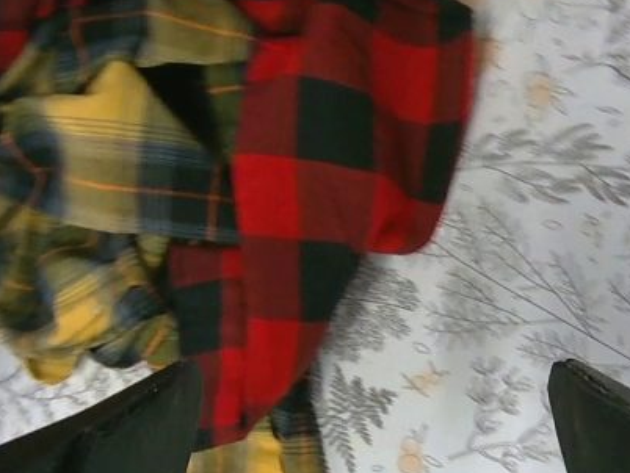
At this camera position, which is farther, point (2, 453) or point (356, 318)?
point (356, 318)

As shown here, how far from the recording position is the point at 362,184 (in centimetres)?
28.8

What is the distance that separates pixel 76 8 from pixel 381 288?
0.211 m

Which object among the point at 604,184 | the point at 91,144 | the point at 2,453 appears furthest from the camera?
the point at 91,144

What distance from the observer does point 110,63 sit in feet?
1.089

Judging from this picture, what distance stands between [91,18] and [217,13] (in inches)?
2.47

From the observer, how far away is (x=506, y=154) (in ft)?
0.956

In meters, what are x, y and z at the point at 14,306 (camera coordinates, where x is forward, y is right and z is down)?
(0.412, -0.192, 0.046)

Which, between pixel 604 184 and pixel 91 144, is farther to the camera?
pixel 91 144

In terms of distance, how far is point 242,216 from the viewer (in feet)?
0.982

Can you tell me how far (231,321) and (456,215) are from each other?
125mm

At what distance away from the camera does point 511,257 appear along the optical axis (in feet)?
0.938

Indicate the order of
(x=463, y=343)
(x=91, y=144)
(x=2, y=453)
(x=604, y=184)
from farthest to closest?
(x=91, y=144), (x=463, y=343), (x=604, y=184), (x=2, y=453)

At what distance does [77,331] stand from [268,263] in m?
0.128

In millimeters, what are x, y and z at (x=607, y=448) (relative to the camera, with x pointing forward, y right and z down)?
(104, 53, 39)

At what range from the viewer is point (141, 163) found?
1.049 feet

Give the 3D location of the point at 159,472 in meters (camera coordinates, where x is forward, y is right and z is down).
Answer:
(0.119, -0.030, 0.046)

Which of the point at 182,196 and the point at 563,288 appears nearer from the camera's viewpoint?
the point at 563,288

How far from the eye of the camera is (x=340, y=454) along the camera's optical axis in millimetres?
329

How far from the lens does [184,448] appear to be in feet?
0.442

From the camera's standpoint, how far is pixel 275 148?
0.971 ft

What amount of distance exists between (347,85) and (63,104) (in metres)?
0.147

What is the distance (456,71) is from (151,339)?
0.226 m
